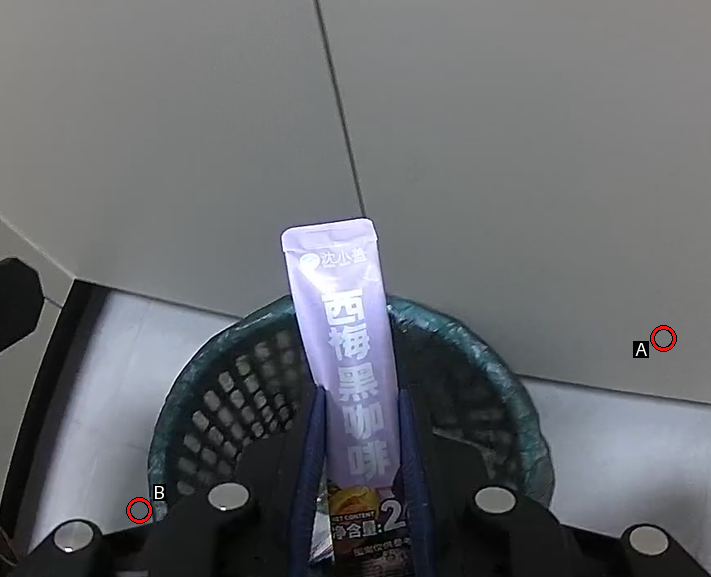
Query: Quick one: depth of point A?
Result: approx. 12.2 inches
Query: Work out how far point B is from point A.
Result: approx. 24.7 inches
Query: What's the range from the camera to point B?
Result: approx. 22.8 inches
